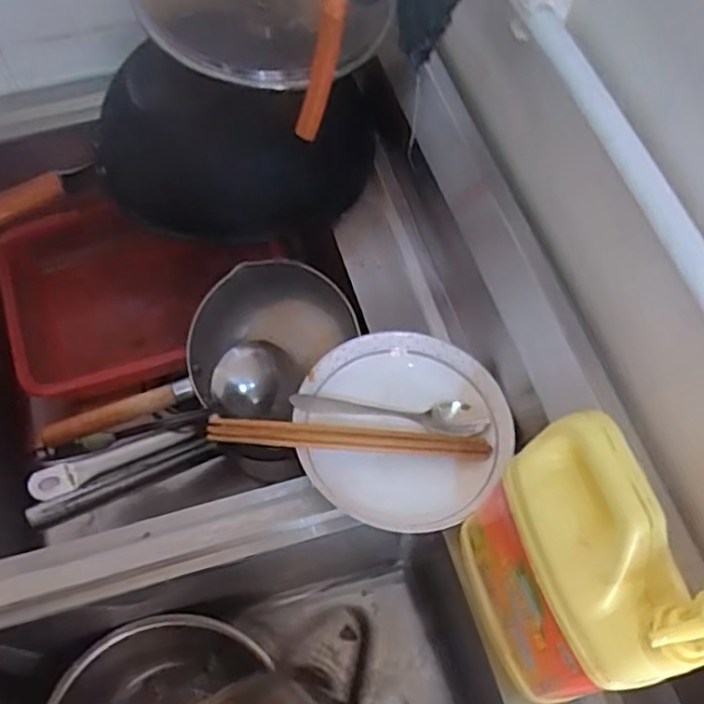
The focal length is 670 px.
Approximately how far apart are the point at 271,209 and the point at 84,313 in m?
0.372

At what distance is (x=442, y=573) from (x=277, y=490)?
0.249 m

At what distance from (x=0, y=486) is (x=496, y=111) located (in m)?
0.649

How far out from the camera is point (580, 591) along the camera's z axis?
1.157 ft

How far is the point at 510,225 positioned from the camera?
740mm

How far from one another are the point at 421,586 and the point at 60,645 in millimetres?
372

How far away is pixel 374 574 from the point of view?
2.350 feet

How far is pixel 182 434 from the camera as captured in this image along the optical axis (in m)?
0.713

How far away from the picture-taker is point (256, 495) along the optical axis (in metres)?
0.570

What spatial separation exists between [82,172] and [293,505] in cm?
41.9

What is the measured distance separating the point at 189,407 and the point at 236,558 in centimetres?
21.5

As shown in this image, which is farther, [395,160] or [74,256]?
[74,256]

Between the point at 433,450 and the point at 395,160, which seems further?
the point at 395,160

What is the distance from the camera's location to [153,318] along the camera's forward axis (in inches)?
35.90

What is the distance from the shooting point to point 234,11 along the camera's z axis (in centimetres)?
72.4

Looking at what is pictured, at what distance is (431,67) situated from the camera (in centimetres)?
69.2

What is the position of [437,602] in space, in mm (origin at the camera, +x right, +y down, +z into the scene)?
(94, 278, 712)

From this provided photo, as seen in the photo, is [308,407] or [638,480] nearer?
[638,480]

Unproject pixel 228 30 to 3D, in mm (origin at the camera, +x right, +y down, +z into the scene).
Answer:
(-126, -322, 731)

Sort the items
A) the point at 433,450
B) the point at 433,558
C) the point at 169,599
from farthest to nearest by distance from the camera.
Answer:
the point at 433,558, the point at 169,599, the point at 433,450

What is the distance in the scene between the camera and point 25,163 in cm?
77.4

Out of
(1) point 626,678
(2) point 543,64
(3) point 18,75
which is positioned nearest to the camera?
(1) point 626,678

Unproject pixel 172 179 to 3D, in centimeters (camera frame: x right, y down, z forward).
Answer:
(-18.2, -17.1, 71.0)
